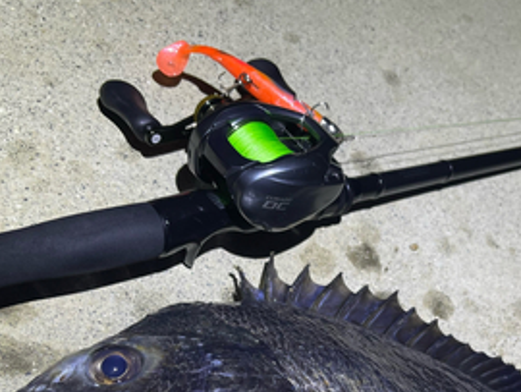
What distance is the rod grip located at (56, 250) from the camera at? [mm] Number only.
421
Range to the spot at (26, 78)? [mm] Number only.
516
How far apart, point to point, are the baitcasting reel located at (246, 140) and the spot at (348, 51)? [mm] Number only.
235
Which sits in front relative to the camera, the spot at (348, 51) or the baitcasting reel located at (246, 140)?
baitcasting reel located at (246, 140)
please estimate depth for the spot at (215, 149)
[mm] Number only.
452
Any idea how far the spot at (367, 381) is from the rod grip located at (56, 250)? [mm] Number only.
171
